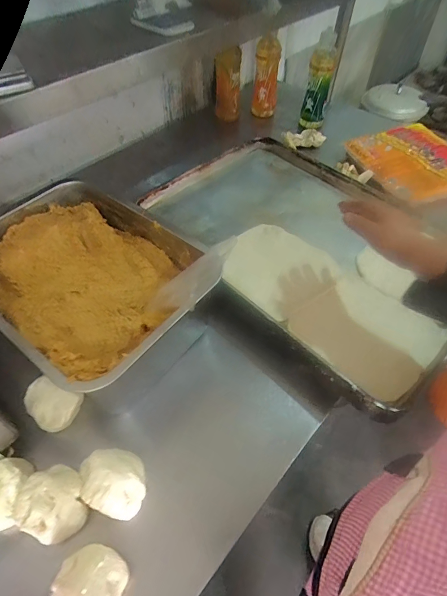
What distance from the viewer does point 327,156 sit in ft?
3.131

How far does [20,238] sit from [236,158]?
477mm

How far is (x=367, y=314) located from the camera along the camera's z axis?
1.847 feet

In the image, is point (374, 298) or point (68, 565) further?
point (374, 298)

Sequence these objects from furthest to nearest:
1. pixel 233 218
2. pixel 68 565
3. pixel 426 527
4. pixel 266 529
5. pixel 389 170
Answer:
pixel 266 529 > pixel 389 170 > pixel 233 218 > pixel 68 565 > pixel 426 527

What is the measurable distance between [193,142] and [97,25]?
46.9 centimetres

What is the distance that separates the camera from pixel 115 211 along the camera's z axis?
0.590 meters

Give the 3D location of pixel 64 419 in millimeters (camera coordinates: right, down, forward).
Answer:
(-215, 164, 477)

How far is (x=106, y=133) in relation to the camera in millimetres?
906

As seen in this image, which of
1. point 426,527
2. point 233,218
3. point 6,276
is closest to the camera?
point 426,527

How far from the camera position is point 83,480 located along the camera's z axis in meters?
0.433

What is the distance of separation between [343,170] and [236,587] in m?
1.170

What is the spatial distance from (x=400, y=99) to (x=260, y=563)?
1737 mm

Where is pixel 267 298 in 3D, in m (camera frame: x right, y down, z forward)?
(0.073, 0.000, 0.589)

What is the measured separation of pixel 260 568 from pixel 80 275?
3.427 ft

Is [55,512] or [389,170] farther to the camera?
[389,170]

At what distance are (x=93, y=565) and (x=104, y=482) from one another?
0.078m

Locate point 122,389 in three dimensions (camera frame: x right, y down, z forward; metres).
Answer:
(-0.149, 0.135, 0.519)

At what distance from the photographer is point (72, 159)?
868mm

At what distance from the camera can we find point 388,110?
57.30 inches

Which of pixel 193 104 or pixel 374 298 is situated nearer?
pixel 374 298

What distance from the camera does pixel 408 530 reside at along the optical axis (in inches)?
8.23

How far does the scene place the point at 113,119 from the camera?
89.9cm
